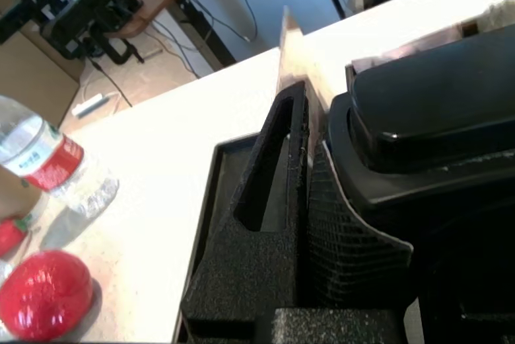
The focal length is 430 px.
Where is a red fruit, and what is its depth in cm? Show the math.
Location: (45, 290)
Edges: (17, 268), (75, 326)
Span in pixels = sqrt((75 - 17)^2 + (326 - 268)^2) = 82 px
Physical span ≈ 7.6 cm
Depth = focal length * physical span / span in pixels = 430 * 7.6 / 82 = 39.9 cm
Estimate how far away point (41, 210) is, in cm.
56.5
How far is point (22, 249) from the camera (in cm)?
53.1
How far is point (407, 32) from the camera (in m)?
0.511
